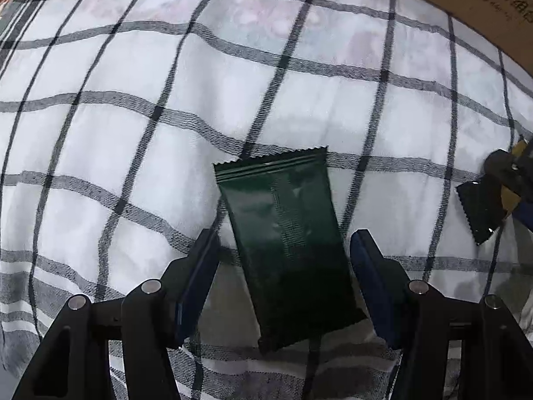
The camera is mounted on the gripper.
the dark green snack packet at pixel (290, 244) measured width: 2 in
